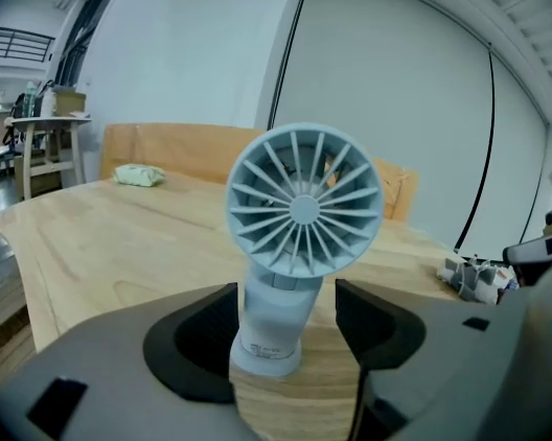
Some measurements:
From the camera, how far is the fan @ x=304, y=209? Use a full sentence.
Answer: The photo places the fan @ x=304, y=209 at a depth of 6.2 cm.
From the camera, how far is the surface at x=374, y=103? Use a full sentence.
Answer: The photo places the surface at x=374, y=103 at a depth of 69.1 cm.
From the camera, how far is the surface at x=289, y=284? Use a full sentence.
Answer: The photo places the surface at x=289, y=284 at a depth of 7.6 cm.
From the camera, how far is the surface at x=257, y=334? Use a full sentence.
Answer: The photo places the surface at x=257, y=334 at a depth of 9.3 cm.
